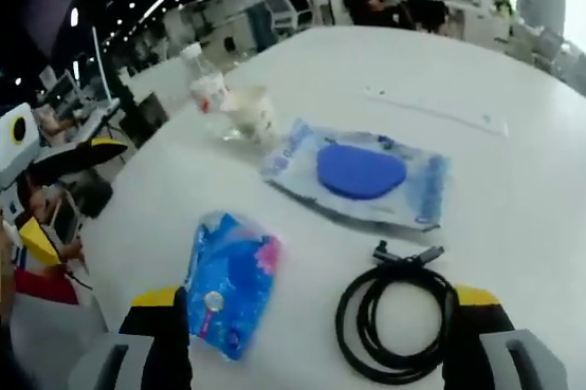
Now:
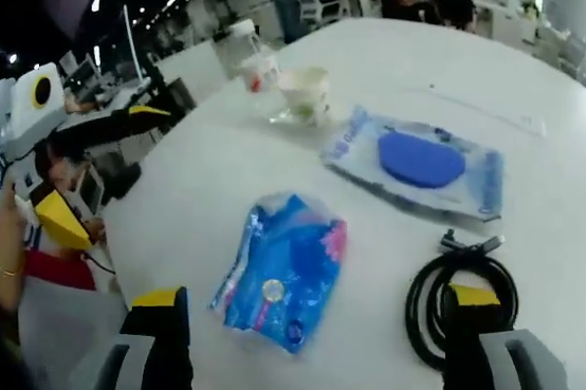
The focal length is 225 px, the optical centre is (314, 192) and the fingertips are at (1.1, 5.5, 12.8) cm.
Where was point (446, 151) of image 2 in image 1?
[388, 160]
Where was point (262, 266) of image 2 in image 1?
[204, 279]
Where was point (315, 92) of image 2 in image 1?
[254, 111]
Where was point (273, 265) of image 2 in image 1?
[213, 278]
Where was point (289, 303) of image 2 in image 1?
[228, 313]
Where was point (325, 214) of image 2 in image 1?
[257, 230]
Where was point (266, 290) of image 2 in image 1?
[208, 301]
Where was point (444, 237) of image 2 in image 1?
[376, 249]
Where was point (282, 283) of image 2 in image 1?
[222, 295]
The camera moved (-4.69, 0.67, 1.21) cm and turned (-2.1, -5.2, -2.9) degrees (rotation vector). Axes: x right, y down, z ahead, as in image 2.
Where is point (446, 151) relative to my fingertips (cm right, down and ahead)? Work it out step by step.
In image 1: (388, 160)
Lens distortion: too large to triangulate
Depth ≈ 23.1 cm
Right of the camera ≈ 15.8 cm
Down from the camera ≈ -4.9 cm
From the fingertips = (right, down, depth) - fingertips = (15.8, -4.9, 23.1) - (1.1, 5.5, 12.8) = (14.7, -10.4, 10.3) cm
Between the fingers? no
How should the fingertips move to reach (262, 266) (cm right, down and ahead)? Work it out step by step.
In image 1: (204, 279)
Lens distortion: too large to triangulate
Depth ≈ 17.9 cm
Right of the camera ≈ -4.3 cm
Down from the camera ≈ 6.2 cm
From the fingertips = (right, down, depth) - fingertips = (-4.3, 6.2, 17.9) - (1.1, 5.5, 12.8) = (-5.4, 0.7, 5.1) cm
Between the fingers? no
